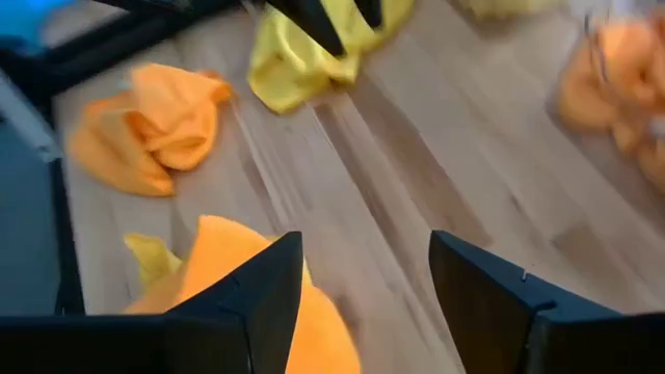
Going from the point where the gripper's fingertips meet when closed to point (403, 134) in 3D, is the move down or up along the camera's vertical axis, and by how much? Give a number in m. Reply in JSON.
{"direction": "up", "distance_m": 0.078}

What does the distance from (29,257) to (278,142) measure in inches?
12.69

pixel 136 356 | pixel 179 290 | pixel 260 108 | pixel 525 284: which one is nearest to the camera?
pixel 136 356

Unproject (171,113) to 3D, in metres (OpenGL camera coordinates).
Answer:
(-0.188, 0.084, -0.379)

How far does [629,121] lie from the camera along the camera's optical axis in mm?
309

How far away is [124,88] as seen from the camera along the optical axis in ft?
1.327

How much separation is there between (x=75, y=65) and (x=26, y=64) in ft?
0.175

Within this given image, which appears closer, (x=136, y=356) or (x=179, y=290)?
(x=136, y=356)

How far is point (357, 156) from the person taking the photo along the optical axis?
373 millimetres

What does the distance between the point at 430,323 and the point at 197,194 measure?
0.930 feet

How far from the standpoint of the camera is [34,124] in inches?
16.96

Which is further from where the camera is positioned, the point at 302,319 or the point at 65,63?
the point at 65,63

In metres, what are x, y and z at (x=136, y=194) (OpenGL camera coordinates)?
(-0.242, -0.008, -0.402)

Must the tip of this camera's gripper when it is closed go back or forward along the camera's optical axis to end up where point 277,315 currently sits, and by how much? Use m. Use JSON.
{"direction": "back", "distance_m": 0.032}

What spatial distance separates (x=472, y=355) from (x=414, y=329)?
24.0 cm

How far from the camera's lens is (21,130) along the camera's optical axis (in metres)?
0.428

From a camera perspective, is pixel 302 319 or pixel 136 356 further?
pixel 302 319

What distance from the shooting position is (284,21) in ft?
1.368

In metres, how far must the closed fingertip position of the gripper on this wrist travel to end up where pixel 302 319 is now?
0.193

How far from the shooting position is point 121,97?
401 millimetres

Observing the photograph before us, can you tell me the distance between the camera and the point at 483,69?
38.8 centimetres

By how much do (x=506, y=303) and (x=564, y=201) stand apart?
1.032 ft

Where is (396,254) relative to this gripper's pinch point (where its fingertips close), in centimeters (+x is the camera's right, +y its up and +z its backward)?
(4.6, -4.5, -21.9)

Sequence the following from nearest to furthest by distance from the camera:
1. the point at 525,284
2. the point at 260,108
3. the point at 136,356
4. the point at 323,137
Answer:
the point at 136,356, the point at 525,284, the point at 323,137, the point at 260,108

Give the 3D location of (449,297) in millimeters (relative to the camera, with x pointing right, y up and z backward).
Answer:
(30, -30, -91)

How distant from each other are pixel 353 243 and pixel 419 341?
10.6 centimetres

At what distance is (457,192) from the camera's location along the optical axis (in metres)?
0.341
